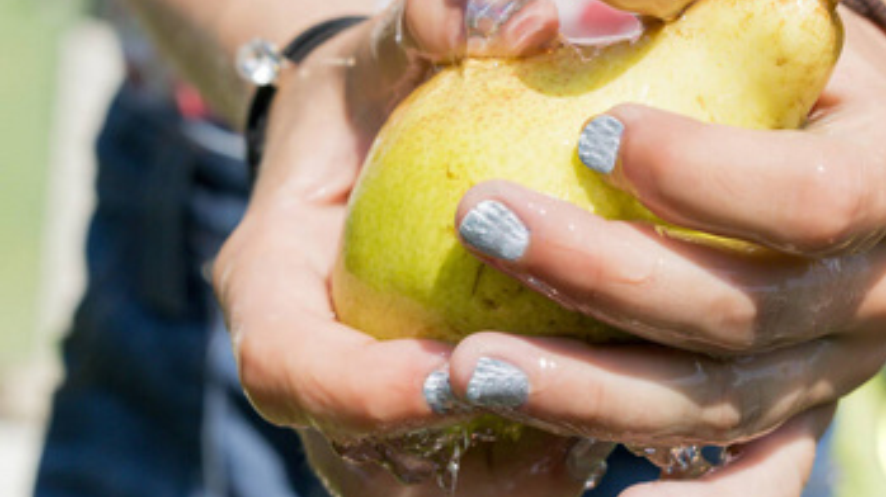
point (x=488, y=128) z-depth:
333 mm.
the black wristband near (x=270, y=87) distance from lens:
422 mm.
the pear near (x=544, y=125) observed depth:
332 mm.
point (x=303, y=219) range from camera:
381 mm.
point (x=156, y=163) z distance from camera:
501 mm.
